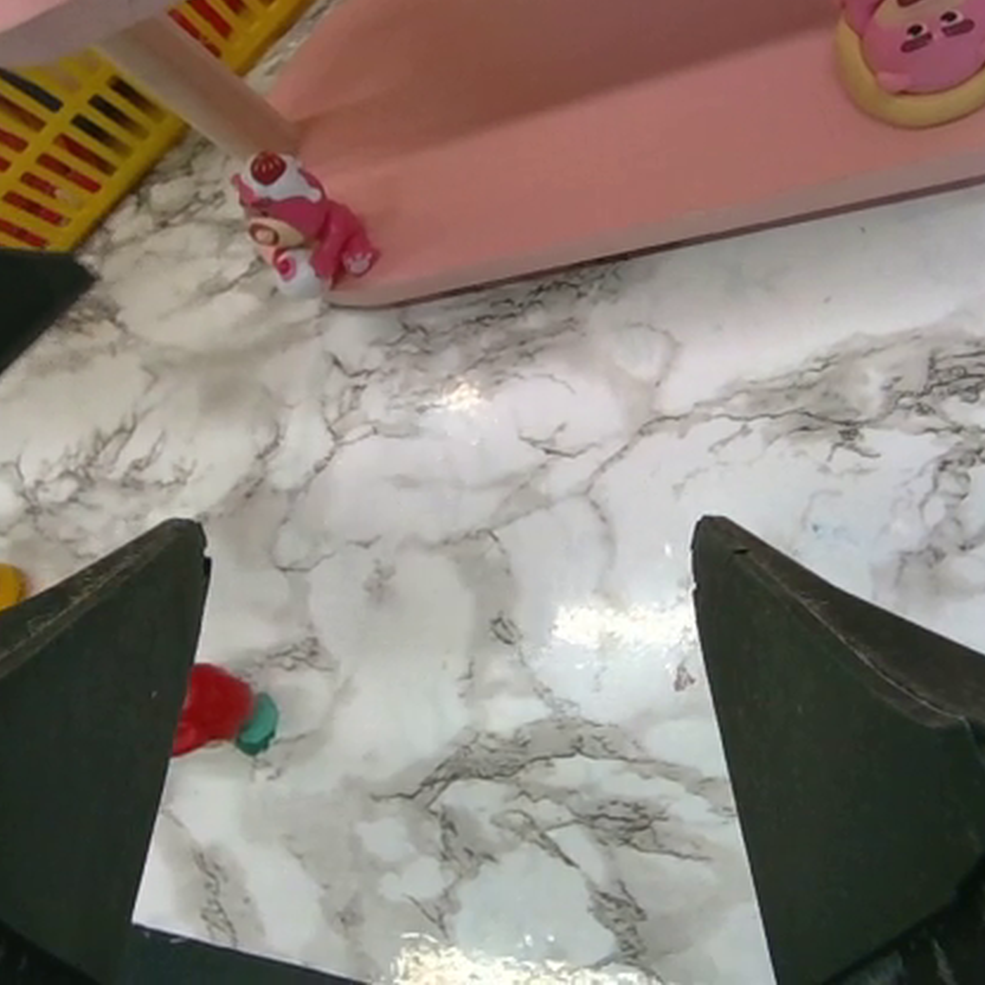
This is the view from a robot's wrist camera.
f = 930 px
Q: Sweeping your eyes across this photo in one direction, from which side, left or right, should you start so that the red toy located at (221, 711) is seen before the marble?
A: left
Q: Suppose the marble got nudged directly away from the red toy. Would it move to the left or right in the image?
A: right
